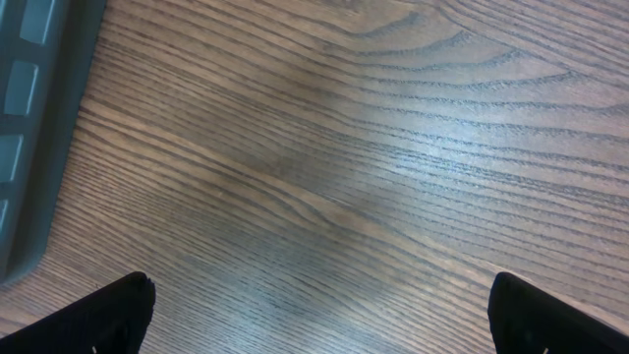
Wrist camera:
| point (28, 146) camera distance | 16.9 cm |
| less depth (point (375, 64) vs point (56, 264)) | point (375, 64) |
| point (244, 32) depth estimate | 19.4 cm |
